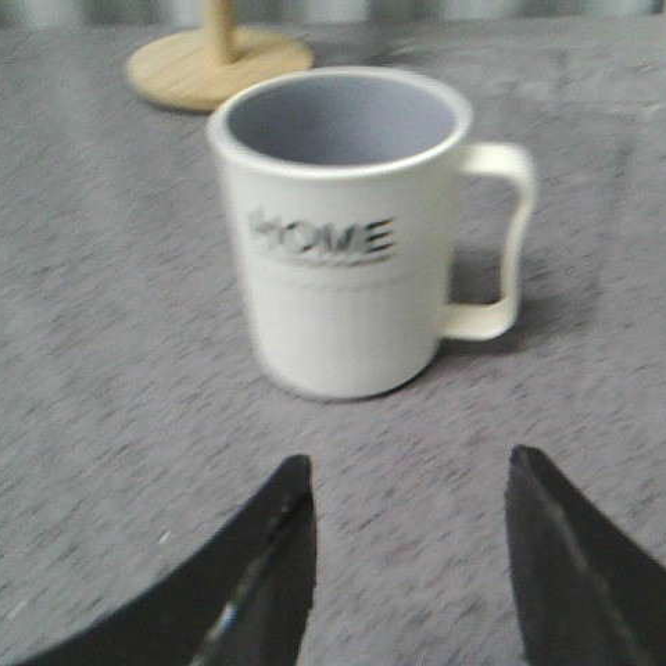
Question: Tell me the width of the cup in the real world.
Answer: 10.6 centimeters

Question: How far does the cup lie from the point of view of this shot?
Answer: 23.1 centimeters

